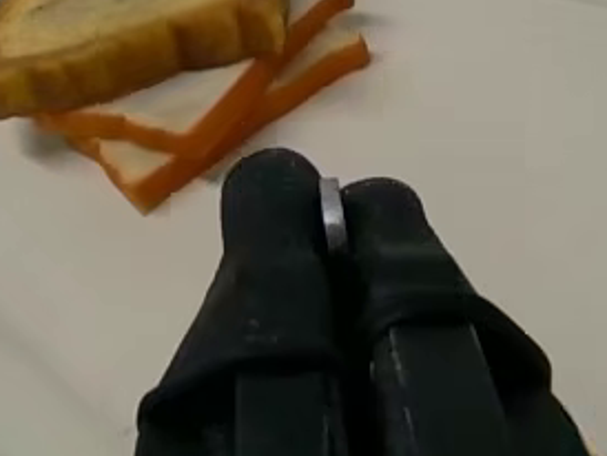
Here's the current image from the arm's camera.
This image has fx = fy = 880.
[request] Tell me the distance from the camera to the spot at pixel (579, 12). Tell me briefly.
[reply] That's 31.5cm.
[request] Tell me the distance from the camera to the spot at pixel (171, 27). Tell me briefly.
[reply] That's 30.5cm.
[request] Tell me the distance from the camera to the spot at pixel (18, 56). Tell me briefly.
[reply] That's 31.9cm.
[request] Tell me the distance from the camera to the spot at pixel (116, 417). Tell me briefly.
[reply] That's 23.5cm.
